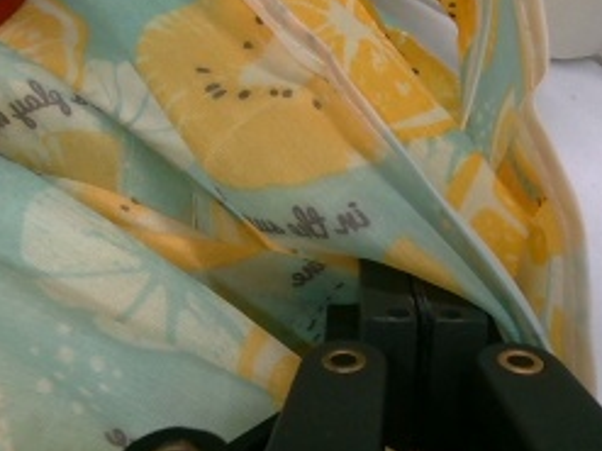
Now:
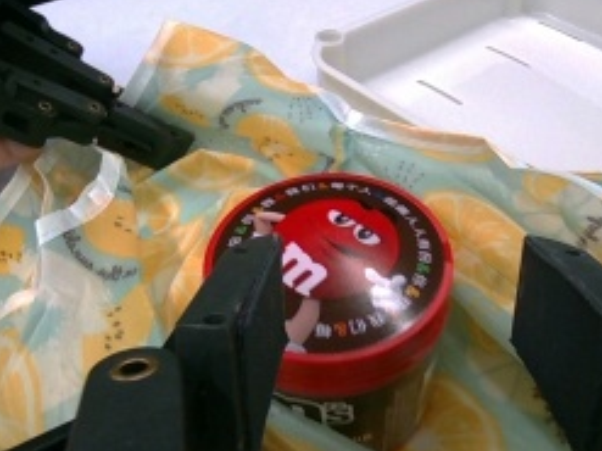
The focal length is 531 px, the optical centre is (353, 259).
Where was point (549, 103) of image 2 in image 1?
out of view
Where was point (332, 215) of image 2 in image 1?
out of view
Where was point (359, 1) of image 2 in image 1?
out of view
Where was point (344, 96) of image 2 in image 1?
out of view
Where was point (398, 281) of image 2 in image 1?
out of view
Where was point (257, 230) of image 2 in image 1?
out of view
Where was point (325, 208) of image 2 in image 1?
out of view
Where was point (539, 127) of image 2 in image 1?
out of view
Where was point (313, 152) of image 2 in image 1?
out of view
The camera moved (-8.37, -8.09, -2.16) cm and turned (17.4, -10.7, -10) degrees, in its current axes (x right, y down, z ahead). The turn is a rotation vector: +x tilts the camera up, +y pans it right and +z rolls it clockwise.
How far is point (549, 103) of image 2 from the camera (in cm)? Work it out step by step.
Same point in image 1: out of view, so can't triangulate
Depth ≈ 30.4 cm
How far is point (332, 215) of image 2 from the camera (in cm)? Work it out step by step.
Same point in image 1: out of view, so can't triangulate
Depth ≈ 14.6 cm
